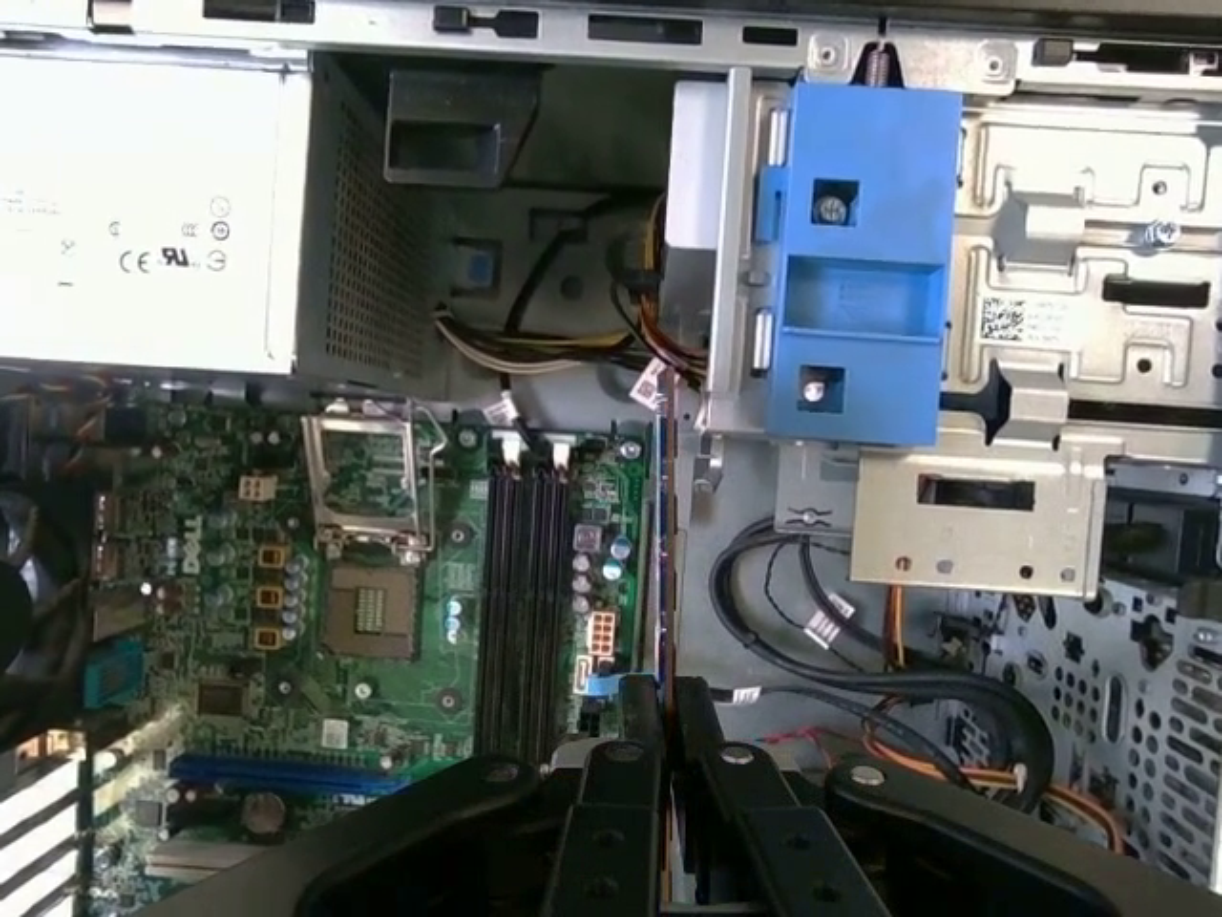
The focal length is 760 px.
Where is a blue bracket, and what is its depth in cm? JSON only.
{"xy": [854, 211], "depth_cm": 17.6}
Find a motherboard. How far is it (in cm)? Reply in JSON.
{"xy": [346, 602], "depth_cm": 33.6}
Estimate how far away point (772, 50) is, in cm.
17.6
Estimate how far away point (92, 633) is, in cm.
30.5
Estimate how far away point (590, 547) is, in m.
0.326
